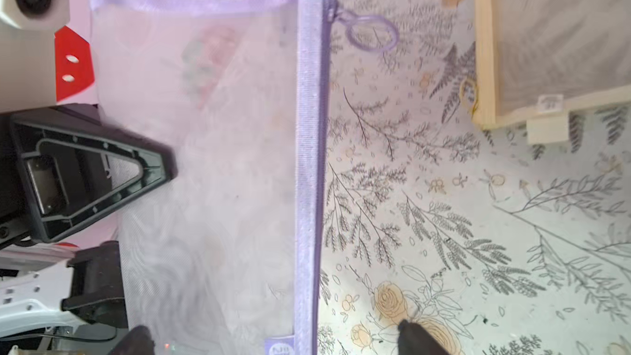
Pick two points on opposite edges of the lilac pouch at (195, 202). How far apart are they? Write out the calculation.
True size ≈ 9.2 cm
Endpoints: (128, 206), (322, 195)
Apparent size = sqrt((322 - 128)^2 + (206 - 195)^2) = 194 px
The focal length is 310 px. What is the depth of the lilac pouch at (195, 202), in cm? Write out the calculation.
Depth = focal length * true size / apparent size = 310 * 9.2 / 194 = 14.7 cm
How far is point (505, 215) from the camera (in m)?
0.226
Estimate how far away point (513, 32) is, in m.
0.256
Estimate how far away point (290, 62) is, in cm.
12.7
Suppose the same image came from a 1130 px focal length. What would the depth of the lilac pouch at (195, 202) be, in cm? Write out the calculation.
Depth = focal length * true size / apparent size = 1130 * 9.2 / 194 = 53.6 cm
